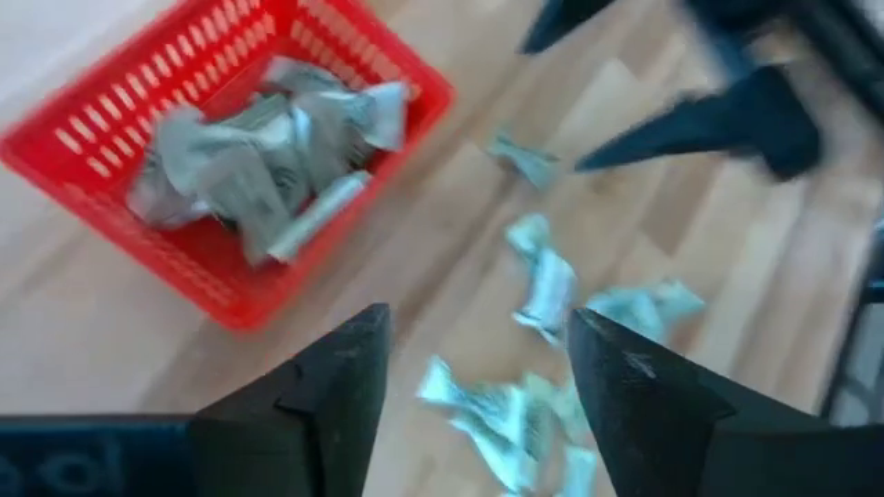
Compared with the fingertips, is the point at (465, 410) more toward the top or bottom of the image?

bottom

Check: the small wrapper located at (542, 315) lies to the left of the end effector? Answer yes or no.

no

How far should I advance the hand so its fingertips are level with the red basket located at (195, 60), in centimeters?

13.2 cm

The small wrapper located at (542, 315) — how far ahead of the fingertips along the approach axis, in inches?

5.7 in

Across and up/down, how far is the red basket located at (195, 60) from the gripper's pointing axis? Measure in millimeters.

129 mm left / 70 mm up

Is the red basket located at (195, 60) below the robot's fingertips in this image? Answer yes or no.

no

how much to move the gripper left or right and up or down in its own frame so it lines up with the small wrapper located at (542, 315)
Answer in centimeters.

4.8 cm right / 7.3 cm down

